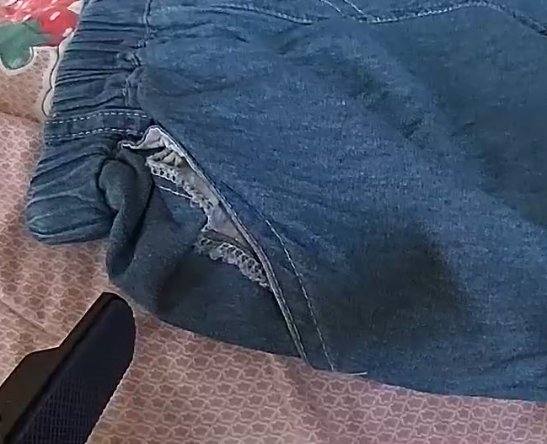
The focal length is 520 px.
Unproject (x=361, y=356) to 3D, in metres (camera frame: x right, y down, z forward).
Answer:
(0.024, 0.038, 0.141)

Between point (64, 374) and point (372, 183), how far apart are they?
0.354 ft

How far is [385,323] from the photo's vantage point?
0.467ft

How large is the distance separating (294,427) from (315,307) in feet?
0.137

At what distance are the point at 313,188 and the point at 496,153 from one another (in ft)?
0.238

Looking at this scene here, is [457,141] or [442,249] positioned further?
[457,141]

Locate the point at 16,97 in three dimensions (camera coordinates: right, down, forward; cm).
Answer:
(-11.7, -5.2, 20.8)

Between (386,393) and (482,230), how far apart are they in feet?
0.194

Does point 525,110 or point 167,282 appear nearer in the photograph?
point 167,282

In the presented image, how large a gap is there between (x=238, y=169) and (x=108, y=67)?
0.245 feet

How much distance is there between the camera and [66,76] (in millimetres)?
187

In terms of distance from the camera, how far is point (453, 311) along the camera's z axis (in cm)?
14.5

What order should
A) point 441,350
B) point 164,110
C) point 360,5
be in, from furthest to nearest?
point 360,5 → point 164,110 → point 441,350

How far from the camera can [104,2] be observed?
217mm

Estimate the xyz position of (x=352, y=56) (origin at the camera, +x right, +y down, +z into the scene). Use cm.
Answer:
(3.1, -6.6, 19.8)

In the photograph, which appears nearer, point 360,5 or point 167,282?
point 167,282

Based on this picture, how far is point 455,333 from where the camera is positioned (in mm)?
143

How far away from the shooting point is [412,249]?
0.150 m

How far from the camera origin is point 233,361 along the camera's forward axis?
159mm

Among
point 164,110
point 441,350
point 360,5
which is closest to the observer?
point 441,350

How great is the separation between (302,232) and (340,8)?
0.127 m

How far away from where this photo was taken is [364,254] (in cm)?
14.8

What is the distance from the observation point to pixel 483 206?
0.154 metres
